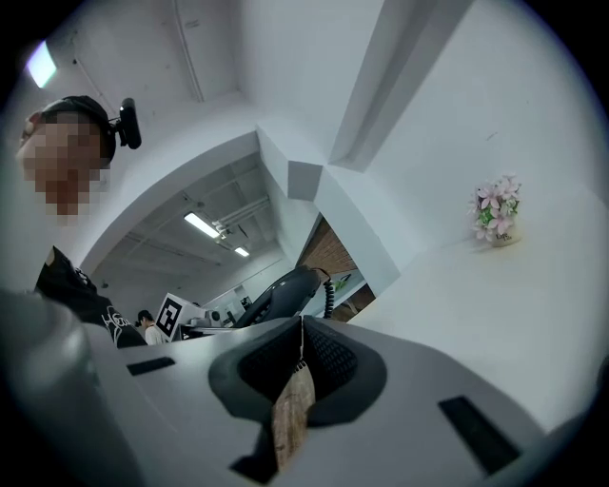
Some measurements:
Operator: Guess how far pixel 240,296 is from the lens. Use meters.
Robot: 5.300 meters
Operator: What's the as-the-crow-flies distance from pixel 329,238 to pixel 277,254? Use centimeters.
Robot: 428.9 centimeters
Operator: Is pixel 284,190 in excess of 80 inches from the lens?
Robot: no
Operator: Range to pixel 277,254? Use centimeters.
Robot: 574.2 centimeters
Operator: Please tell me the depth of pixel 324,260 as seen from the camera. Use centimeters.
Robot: 226.4 centimeters
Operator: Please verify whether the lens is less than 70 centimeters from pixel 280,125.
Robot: no
